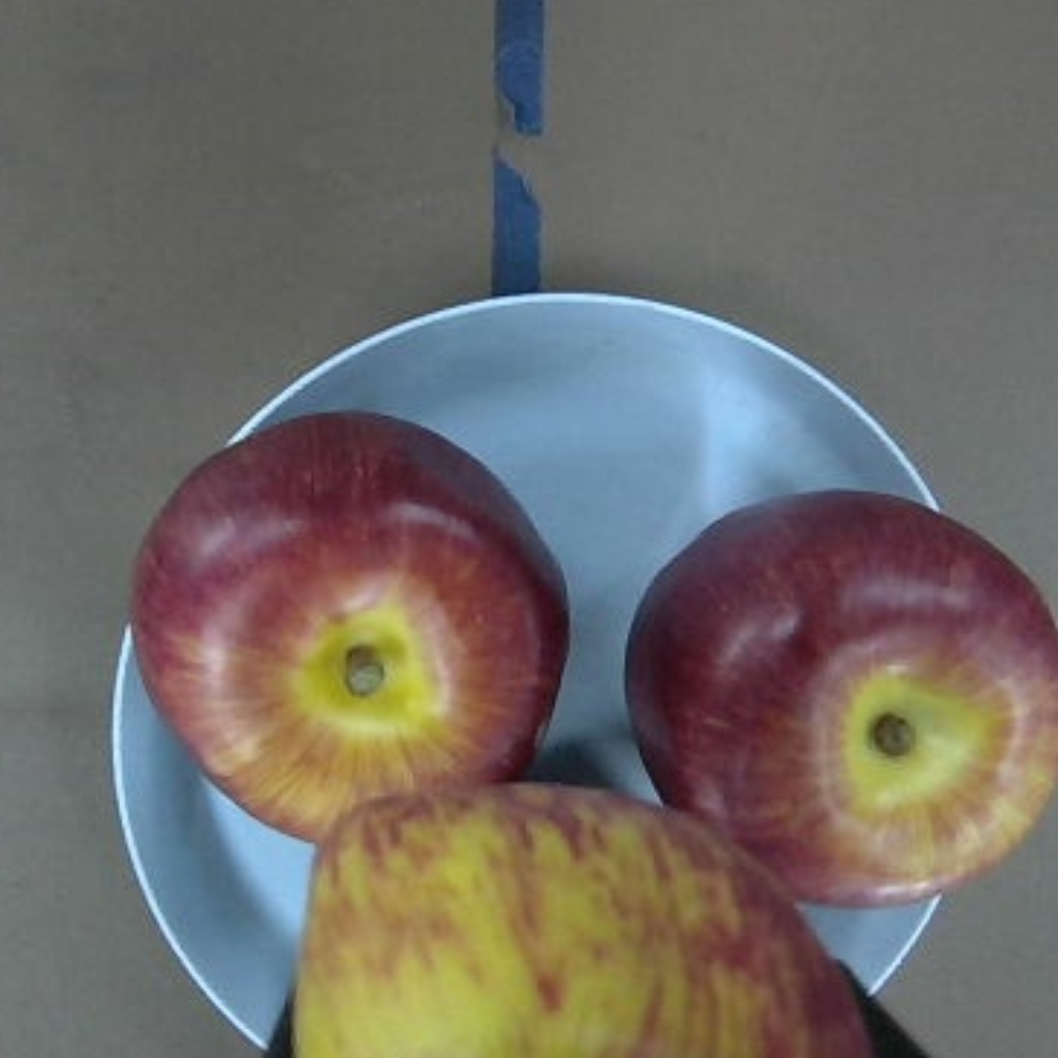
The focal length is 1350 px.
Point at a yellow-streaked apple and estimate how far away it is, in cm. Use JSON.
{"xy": [574, 1021], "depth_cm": 10.5}
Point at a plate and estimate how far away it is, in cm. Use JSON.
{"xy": [632, 417], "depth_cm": 28.3}
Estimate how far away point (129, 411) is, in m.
0.281
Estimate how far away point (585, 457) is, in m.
0.284
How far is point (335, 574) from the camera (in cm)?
21.9
